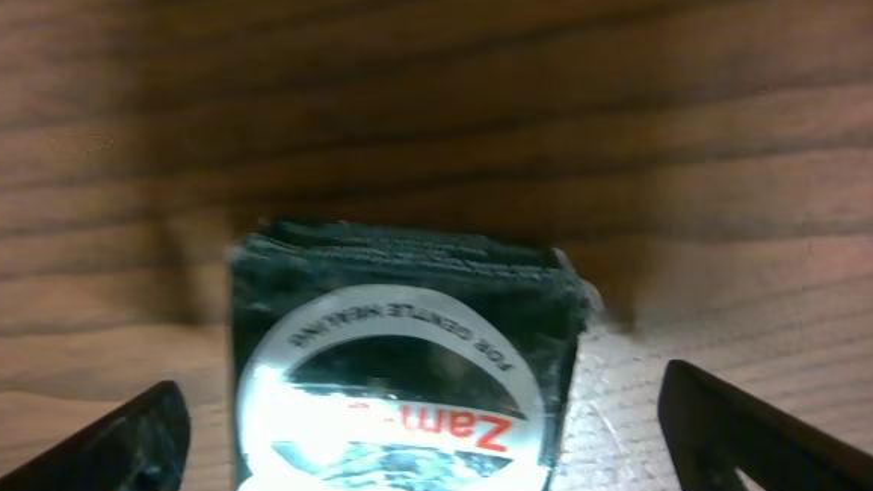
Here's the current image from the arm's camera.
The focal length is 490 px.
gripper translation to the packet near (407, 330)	Left: 0 mm, up: 22 mm, back: 2 mm.
